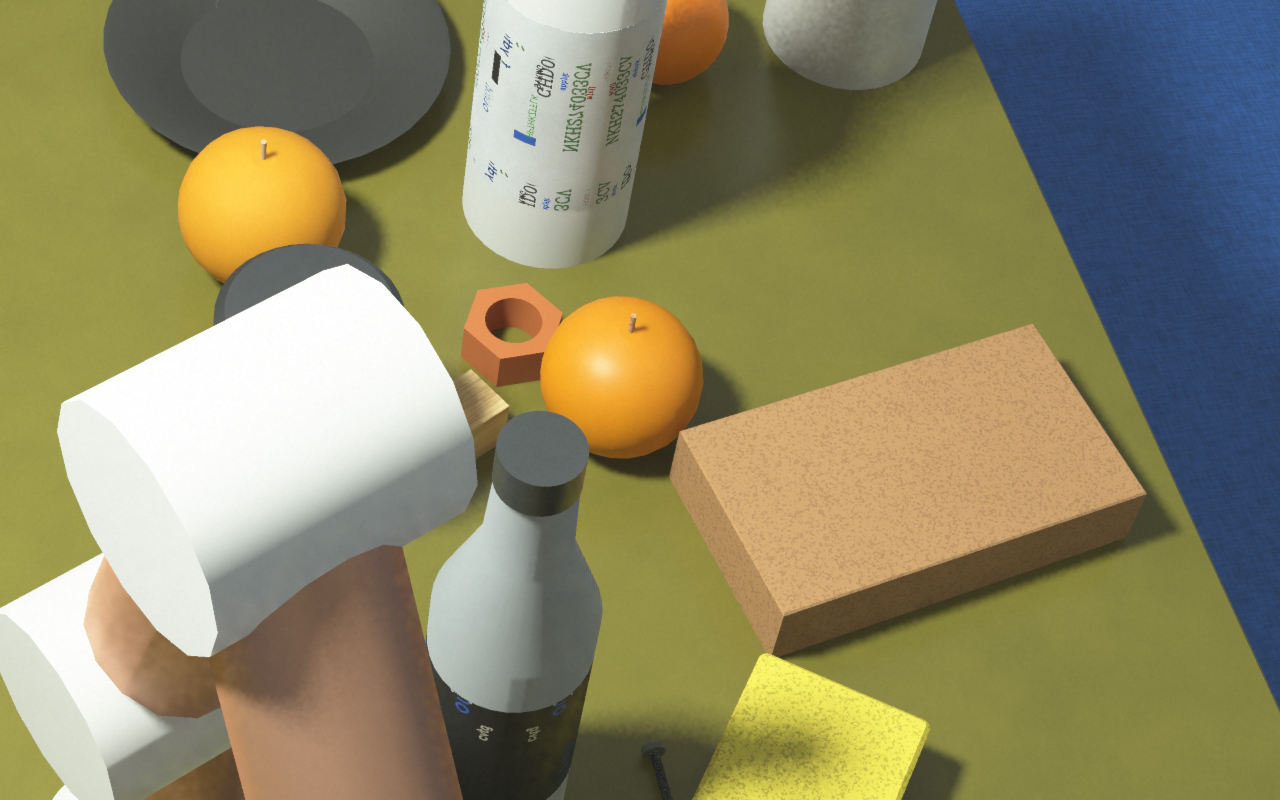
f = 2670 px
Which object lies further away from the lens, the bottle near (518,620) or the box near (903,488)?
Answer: The box
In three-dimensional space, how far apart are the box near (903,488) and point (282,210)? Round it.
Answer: 29 centimetres
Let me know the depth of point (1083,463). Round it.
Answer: 113 centimetres
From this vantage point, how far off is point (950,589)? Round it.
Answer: 112 centimetres
